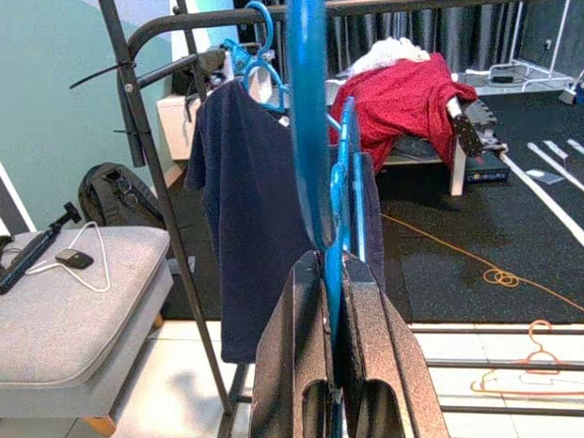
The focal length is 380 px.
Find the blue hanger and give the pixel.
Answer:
[307,122]

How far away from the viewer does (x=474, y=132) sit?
1334 millimetres

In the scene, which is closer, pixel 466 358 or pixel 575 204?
pixel 466 358

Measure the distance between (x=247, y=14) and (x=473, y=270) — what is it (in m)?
1.148

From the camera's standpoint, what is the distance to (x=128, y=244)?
1.039 m

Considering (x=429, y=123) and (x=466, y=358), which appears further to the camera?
(x=429, y=123)

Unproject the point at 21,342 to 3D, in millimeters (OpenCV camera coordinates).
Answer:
(-545, 249, 771)

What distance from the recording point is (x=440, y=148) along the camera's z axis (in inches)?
57.03

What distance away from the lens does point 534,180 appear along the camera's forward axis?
1.763 meters

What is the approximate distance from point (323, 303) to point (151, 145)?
506 mm

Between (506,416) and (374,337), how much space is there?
103.5cm

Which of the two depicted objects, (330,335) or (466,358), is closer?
(330,335)

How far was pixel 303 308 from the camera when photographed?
76mm

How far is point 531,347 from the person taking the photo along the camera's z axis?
3.361 feet

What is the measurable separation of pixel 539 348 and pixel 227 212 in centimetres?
96.6

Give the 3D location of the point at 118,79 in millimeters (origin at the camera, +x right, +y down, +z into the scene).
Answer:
(-229, -185, 499)

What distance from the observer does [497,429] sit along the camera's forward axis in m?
0.863

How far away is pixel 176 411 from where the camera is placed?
98.0cm
